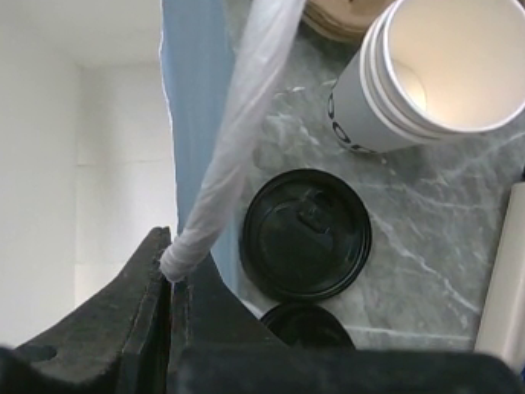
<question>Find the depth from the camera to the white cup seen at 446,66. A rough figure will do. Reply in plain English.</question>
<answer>Looking through the camera, the white cup seen at 446,66 is about 0.36 m away.</answer>
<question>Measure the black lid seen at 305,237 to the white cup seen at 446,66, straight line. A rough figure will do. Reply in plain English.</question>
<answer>distance from the black lid seen at 305,237 to the white cup seen at 446,66 is roughly 0.15 m</answer>
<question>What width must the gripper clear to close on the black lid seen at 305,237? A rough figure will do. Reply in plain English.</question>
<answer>The estimated width of the black lid seen at 305,237 is 0.09 m.</answer>
